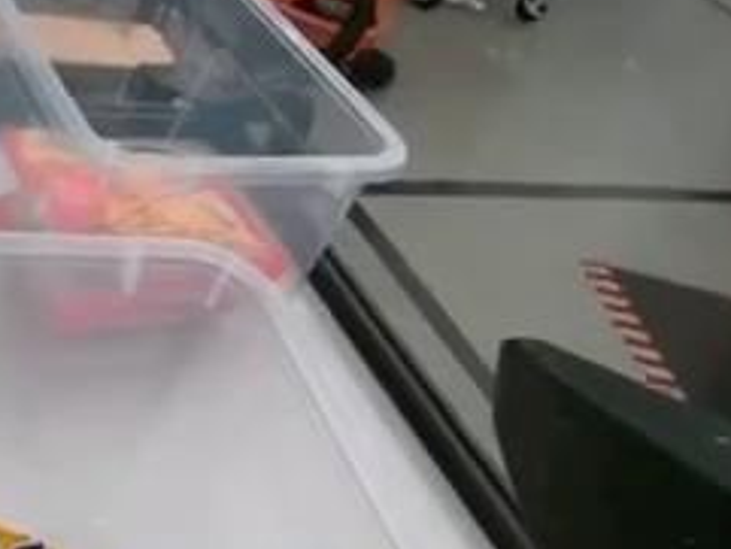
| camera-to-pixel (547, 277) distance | 8 feet. |
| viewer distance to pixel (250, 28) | 2 feet. |
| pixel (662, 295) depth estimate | 9 feet. |
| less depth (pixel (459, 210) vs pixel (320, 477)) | Pixel (320, 477). |
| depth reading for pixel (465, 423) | 2 feet. |
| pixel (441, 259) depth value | 8 feet. |
